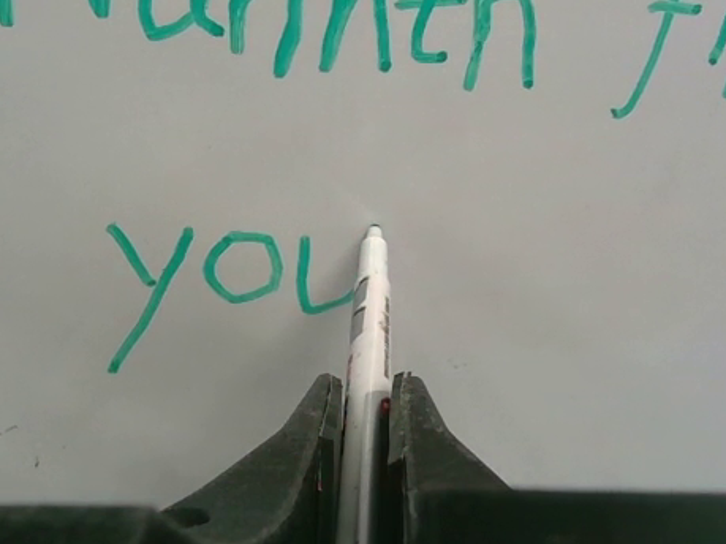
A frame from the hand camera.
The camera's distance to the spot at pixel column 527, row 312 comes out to 0.231 metres.
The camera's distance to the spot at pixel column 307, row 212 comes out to 0.206 metres.
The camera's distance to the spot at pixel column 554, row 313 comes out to 0.233 metres.
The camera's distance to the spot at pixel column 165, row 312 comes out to 0.214 metres.
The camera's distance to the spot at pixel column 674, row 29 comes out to 0.196 metres.
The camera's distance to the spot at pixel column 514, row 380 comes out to 0.243 metres.
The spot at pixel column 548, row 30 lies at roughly 0.192 metres from the camera.
